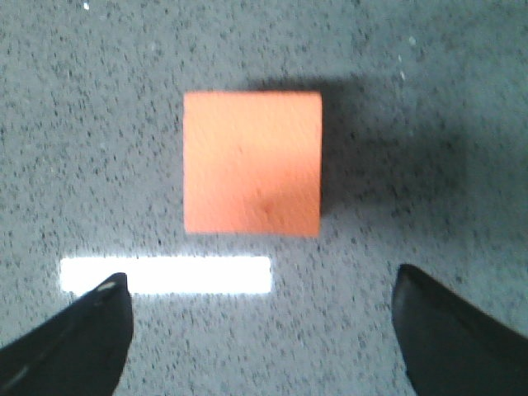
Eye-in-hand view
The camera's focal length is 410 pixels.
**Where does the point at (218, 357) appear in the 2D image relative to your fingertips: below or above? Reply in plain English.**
The point at (218, 357) appears below the fingertips in the 2D image.

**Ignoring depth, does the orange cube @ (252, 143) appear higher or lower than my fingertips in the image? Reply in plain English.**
In the image, the orange cube @ (252, 143) appears higher than the fingertips.

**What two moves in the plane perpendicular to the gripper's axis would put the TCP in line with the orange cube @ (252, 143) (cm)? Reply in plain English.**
Before approaching the orange cube @ (252, 143), the arm must first move 0.8 cm to the left and 2.7 cm up.

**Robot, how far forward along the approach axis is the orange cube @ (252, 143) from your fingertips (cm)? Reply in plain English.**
In the gripper's forward direction, the gap from the tips to the orange cube @ (252, 143) measures 7.4 cm.

